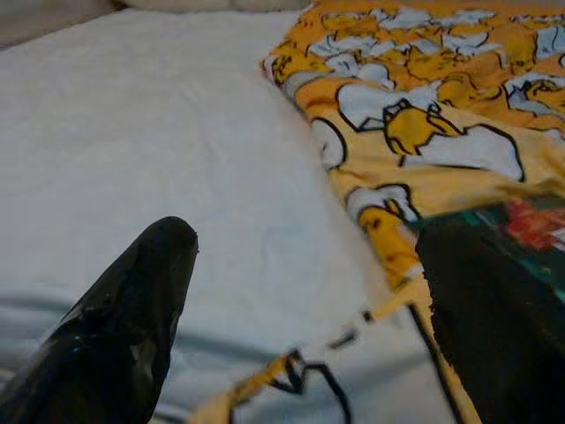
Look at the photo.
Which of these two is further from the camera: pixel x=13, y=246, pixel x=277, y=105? pixel x=277, y=105
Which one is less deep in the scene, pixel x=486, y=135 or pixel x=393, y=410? pixel x=393, y=410
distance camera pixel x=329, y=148 approx. 0.42 m
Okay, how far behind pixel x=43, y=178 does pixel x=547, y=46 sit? approx. 0.24 m
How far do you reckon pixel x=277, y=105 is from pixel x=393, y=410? approx. 0.46 m
